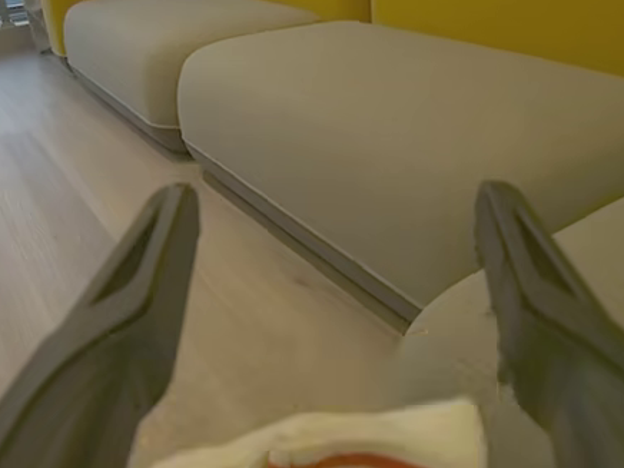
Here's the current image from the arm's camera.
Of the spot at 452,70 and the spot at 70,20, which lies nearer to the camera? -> In this photo, of the spot at 452,70 and the spot at 70,20, the one closer to the camera is the spot at 452,70.
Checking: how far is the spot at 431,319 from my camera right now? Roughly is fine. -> The depth of the spot at 431,319 is 0.7 meters.
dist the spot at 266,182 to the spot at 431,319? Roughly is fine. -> The estimated distance from the spot at 431,319 to the spot at 266,182 is 0.8 meters.
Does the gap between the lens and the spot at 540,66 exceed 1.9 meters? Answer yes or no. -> No.
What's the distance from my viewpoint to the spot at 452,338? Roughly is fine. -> From where the picture was taken, the spot at 452,338 is about 0.6 meters away.
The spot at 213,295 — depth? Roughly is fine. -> The depth of the spot at 213,295 is 1.3 meters.
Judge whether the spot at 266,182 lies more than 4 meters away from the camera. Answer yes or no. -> No.
